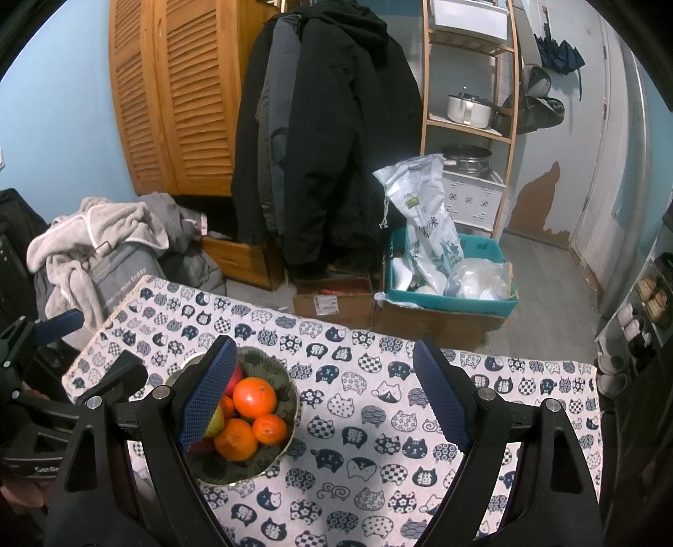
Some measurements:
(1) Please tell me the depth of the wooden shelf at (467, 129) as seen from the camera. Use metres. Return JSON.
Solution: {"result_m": 0.607}
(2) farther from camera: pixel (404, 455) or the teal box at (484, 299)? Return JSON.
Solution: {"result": "teal box at (484, 299)"}
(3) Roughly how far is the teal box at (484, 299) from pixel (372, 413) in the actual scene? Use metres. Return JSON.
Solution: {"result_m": 0.415}
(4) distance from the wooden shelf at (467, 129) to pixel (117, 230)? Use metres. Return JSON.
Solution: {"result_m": 1.034}
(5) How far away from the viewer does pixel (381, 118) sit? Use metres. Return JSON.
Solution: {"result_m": 0.554}
